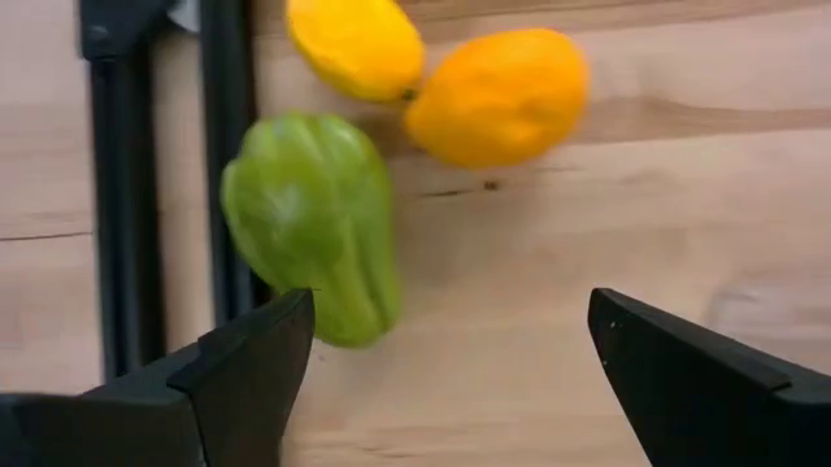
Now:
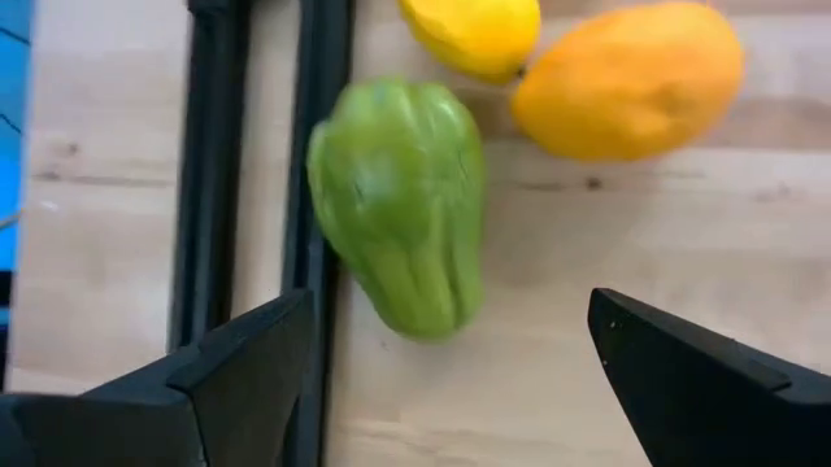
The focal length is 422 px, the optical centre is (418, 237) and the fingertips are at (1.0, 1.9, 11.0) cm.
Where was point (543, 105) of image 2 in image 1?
[431, 125]
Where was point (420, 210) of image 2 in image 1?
[332, 231]
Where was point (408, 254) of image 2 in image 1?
[327, 271]
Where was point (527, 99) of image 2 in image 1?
[417, 121]
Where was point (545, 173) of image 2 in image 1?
[446, 181]
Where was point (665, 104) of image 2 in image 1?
[532, 115]
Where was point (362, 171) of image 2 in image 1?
[274, 202]
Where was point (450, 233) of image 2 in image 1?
[363, 248]
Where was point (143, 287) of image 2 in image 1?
[70, 338]
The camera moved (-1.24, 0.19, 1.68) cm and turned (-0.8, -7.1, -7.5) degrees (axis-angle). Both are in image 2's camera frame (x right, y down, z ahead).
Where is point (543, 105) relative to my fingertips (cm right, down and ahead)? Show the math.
Match in image 1: (431, 125)
Lens distortion: small
Corrected for the turn = (431, 125) rotated by (0.8, 7.1, 7.5) degrees = (499, 123)
Disparity in x = 499 - 543 = -44 px
Pixels from centre = 499 - 418 = 81 px
Depth = (focal length × move right - pixels from centre × move ahead) / disparity = (422 × (-1.24) - 81 × 1.68) / (-44) = (-523.28 - 136.08) / (-44) = -659.36 / (-44) = 15.0 cm
Right of the camera = (x - centre x) × depth / focal length = (543 - 418) × 15.0 / 422 = 4.4 cm
Down from the camera = (y - centre y) × depth / focal length = (105 - 237) × 15.0 / 422 = -4.7 cm
From the fingertips = (right, down, depth) - fingertips = (4.4, -4.7, 15.0) - (1.0, 1.9, 11.0) = (3.4, -6.6, 4.0) cm
Would closing now pinch that exact spot? no
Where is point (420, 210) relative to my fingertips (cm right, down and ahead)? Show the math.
Match in image 1: (332, 231)
Lens distortion: small
Corrected for the turn = (332, 231) rotated by (0.8, 7.1, 7.5) degrees = (387, 218)
Disparity in x = 387 - 420 = -33 px
Pixels from centre = 387 - 418 = -31 px
Depth = (focal length × move right - pixels from centre × move ahead) / disparity = (422 × (-1.24) - (-31) × 1.68) / (-33) = (-523.28 - (-52.08)) / (-33) = -471.2 / (-33) = 14.3 cm
Right of the camera = (x - centre x) × depth / focal length = (420 - 418) × 14.3 / 422 = 0.1 cm
Down from the camera = (y - centre y) × depth / focal length = (210 - 237) × 14.3 / 422 = -0.9 cm
From the fingertips = (right, down, depth) - fingertips = (0.1, -0.9, 14.3) - (1.0, 1.9, 11.0) = (-0.9, -2.8, 3.3) cm
Would closing now pinch that exact spot? no
